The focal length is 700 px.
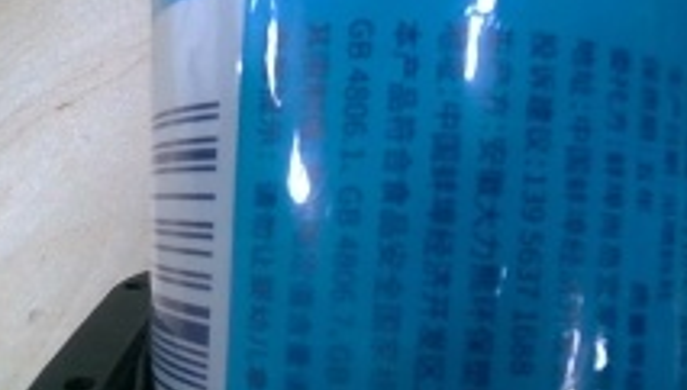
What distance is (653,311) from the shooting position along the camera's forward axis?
6.4 cm

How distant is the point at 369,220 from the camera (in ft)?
0.198

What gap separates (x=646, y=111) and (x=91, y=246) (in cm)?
13.9

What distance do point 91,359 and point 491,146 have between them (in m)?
0.048

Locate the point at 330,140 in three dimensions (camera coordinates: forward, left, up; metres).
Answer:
(0.061, 0.001, 0.005)

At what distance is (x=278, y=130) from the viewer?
6.3cm

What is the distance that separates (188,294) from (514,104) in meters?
0.035

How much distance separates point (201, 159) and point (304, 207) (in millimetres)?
12

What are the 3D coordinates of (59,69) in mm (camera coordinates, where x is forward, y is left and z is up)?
(168, 67, 29)

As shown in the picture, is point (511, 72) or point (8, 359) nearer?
point (511, 72)

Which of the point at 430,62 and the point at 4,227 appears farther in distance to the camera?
the point at 4,227

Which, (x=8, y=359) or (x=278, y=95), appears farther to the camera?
(x=8, y=359)

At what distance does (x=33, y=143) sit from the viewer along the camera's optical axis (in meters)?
0.167

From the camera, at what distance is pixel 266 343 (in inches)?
2.44

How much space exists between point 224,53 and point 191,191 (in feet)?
0.044

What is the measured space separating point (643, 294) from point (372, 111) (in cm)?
3.0

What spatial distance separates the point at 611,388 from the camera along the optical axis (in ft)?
0.202

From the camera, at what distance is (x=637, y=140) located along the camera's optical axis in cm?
6.4

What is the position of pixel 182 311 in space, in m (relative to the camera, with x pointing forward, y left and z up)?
(0.068, 0.016, -0.011)

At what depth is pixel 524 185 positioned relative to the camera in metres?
0.061

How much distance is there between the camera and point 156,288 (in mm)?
73
